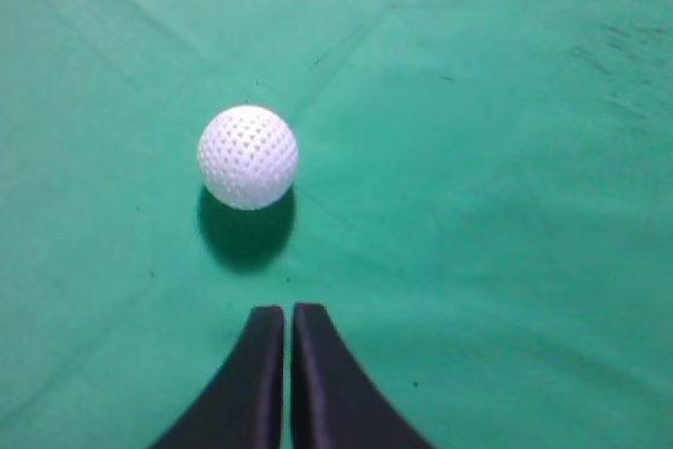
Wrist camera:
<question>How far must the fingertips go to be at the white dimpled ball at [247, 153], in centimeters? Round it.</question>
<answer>~11cm.</answer>
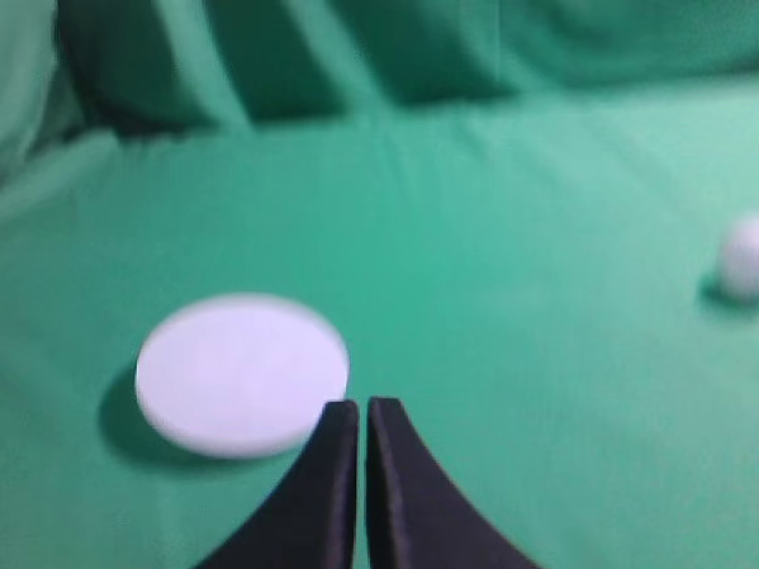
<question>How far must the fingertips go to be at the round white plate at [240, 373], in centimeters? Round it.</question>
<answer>~24cm.</answer>
